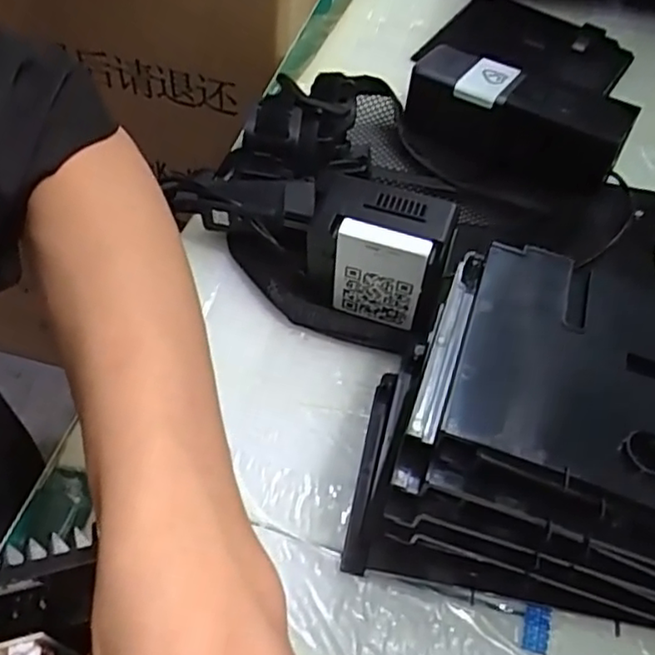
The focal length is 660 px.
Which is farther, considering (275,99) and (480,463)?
(275,99)

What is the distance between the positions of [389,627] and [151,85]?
1.765 feet

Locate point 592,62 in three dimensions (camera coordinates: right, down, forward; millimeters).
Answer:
(230, -229, 570)

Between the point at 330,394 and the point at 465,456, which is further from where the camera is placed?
the point at 330,394

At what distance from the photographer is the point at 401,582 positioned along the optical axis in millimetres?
325

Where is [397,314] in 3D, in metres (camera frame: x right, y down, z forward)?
(0.042, -0.008, 0.394)

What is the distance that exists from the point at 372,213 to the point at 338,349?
0.085m

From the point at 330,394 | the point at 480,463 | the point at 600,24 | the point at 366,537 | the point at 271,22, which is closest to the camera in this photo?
the point at 480,463

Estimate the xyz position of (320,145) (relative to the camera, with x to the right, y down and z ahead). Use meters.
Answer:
(-0.004, -0.119, 0.431)

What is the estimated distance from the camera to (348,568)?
12.75 inches

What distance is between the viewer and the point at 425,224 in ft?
1.172

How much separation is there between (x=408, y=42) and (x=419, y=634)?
0.519 meters

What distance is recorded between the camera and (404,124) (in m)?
0.501

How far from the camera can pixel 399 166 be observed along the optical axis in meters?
0.478

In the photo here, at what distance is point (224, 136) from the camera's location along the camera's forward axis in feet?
2.225

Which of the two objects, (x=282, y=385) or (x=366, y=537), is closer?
(x=366, y=537)

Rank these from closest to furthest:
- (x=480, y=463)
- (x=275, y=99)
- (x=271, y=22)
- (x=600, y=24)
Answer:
(x=480, y=463)
(x=275, y=99)
(x=271, y=22)
(x=600, y=24)

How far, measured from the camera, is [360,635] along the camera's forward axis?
12.18 inches

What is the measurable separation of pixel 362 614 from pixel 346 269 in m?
0.181

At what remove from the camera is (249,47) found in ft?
1.715

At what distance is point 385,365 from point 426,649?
0.153 metres

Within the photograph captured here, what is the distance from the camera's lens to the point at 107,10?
1.894ft

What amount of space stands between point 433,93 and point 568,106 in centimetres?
9.9
